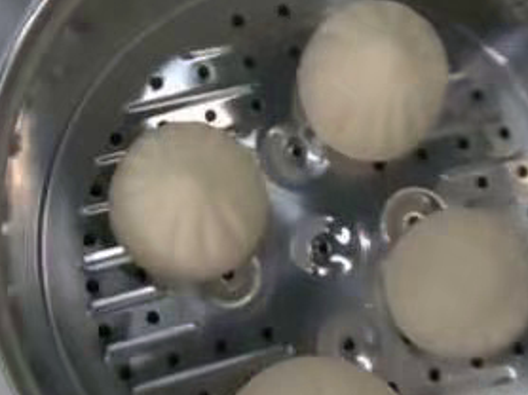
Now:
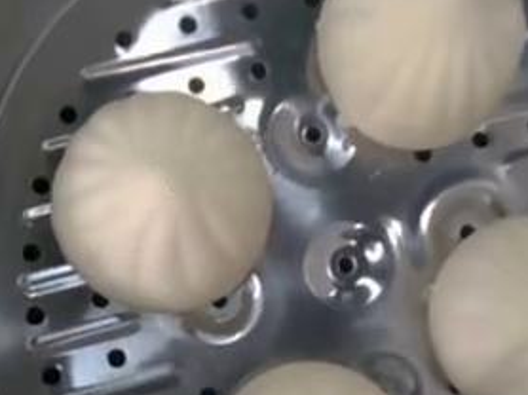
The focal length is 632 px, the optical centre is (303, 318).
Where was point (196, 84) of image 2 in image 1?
[210, 115]
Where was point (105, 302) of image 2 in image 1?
[144, 276]
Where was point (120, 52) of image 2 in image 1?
[153, 92]
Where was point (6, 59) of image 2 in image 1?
[71, 100]
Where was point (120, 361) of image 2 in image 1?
[155, 320]
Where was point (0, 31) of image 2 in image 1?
[69, 80]
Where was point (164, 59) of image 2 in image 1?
[187, 97]
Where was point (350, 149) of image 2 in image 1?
[324, 161]
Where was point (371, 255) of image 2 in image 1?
[341, 238]
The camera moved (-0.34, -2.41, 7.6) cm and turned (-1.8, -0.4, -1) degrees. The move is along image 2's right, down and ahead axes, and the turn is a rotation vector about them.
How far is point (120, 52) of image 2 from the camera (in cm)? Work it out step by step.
Same point in image 1: (153, 92)
Lens distortion: small
Corrected for the turn = (153, 92) rotated by (1.8, 0.4, 1) degrees = (160, 67)
Disparity in x = 160 - 120 = 40 px
Pixels from centre = 160 - 303 = -143 px
Depth = (focal length * move right - pixels from centre * move ahead) / disparity = (632 * (-0.34) - (-143) * 7.6) / 40 = (-214.88 - (-1086.8)) / 40 = 871.92 / 40 = 21.8 cm
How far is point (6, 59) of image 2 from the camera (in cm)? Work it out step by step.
Same point in image 1: (71, 100)
Lens distortion: small
Corrected for the turn = (71, 100) rotated by (1.8, 0.4, 1) degrees = (77, 74)
Disparity in x = 77 - 6 = 71 px
Pixels from centre = 77 - 303 = -226 px
Depth = (focal length * move right - pixels from centre * move ahead) / disparity = (632 * (-0.34) - (-226) * 7.6) / 71 = (-214.88 - (-1717.6)) / 71 = 1502.72 / 71 = 21.2 cm
